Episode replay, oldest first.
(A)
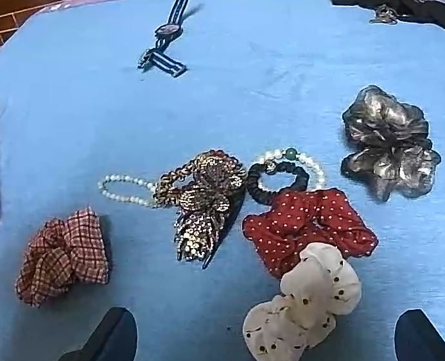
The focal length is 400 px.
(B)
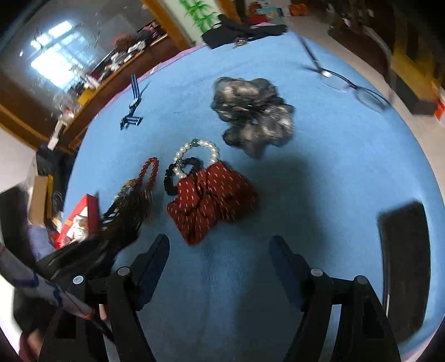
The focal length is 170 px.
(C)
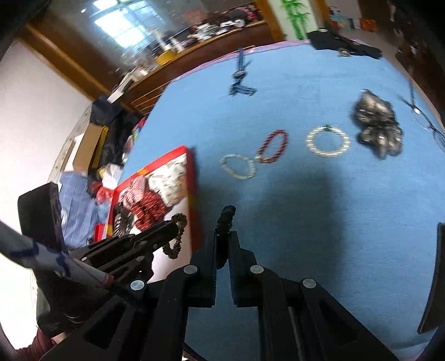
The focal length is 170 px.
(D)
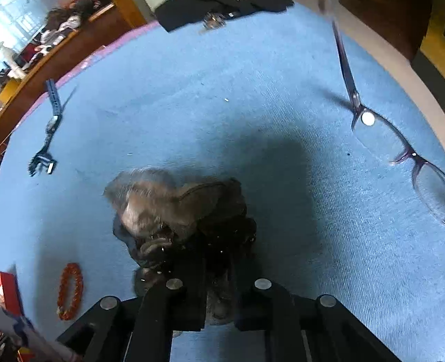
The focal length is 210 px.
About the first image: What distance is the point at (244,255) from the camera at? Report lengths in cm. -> I'd estimate 31.9 centimetres.
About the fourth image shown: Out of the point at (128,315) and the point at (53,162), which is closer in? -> The point at (128,315) is closer.
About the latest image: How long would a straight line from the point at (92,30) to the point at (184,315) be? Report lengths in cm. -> That's roughly 74.1 centimetres.
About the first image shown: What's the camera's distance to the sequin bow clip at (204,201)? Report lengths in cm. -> About 30.9 centimetres.
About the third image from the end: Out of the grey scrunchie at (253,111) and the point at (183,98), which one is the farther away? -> The point at (183,98) is the farther one.
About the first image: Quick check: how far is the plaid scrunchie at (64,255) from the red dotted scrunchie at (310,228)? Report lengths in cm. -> Straight line: 20.3 centimetres.
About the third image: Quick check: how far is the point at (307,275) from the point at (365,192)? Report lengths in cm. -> Somewhere around 13.6 centimetres.
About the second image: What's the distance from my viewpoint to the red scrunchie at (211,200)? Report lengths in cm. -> About 17.2 centimetres from the camera.
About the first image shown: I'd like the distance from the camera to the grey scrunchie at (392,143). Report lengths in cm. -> The grey scrunchie at (392,143) sits about 33.3 centimetres away.
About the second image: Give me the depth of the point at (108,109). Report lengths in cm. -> I'd say 53.6 centimetres.
